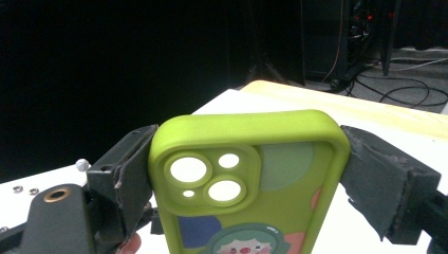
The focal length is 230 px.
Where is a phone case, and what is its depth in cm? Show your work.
Position in the image: (246, 168)
Opposite edges: (151, 182), (337, 182)
Size in pixels = 337 - 151 = 186 px
True size ≈ 6.9 cm
Depth = focal length * true size / size in pixels = 230 * 6.9 / 186 = 8.5 cm
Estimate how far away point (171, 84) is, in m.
1.146
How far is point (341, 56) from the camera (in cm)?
140.1
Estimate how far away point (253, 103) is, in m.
0.491
